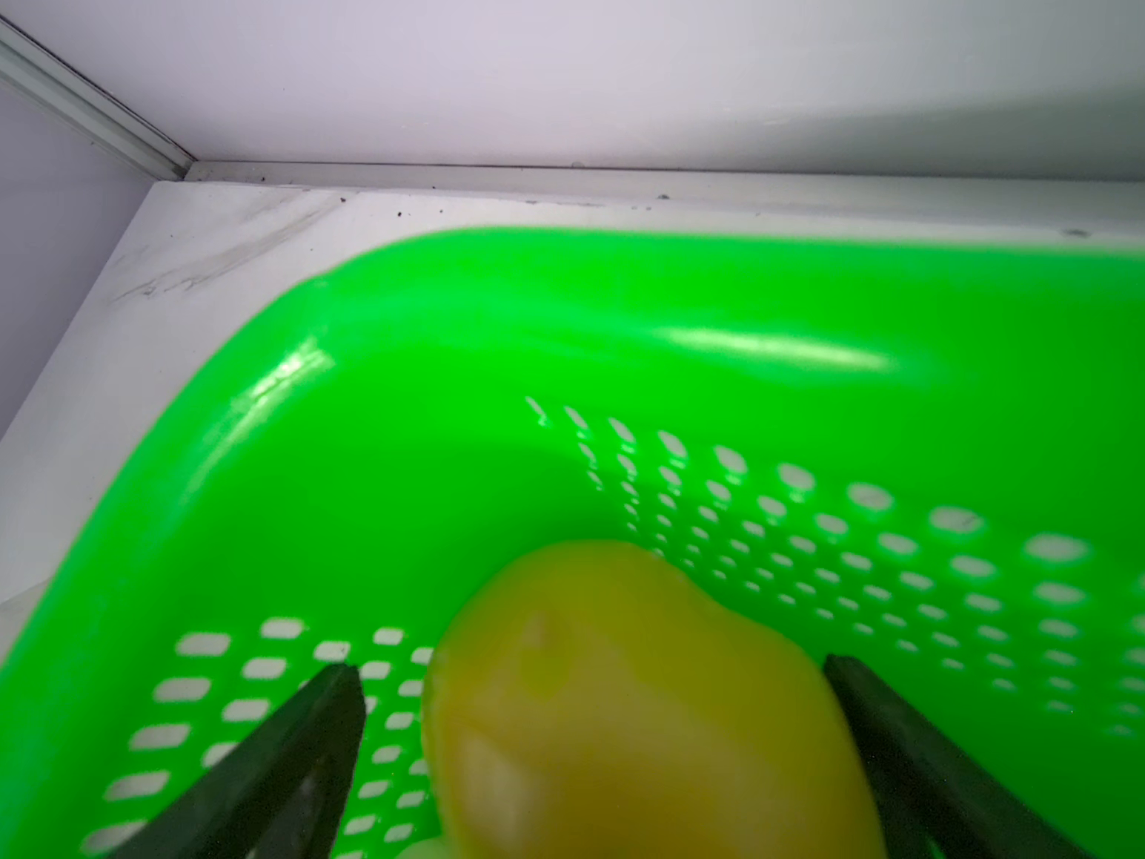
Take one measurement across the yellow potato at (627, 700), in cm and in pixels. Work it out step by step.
Physical size ≈ 7.7 cm
Endpoints: (423, 700), (835, 700)
Apparent size = 835 − 423 = 412 px
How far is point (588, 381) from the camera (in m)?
0.062
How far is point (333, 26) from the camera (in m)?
0.217
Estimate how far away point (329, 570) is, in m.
0.102
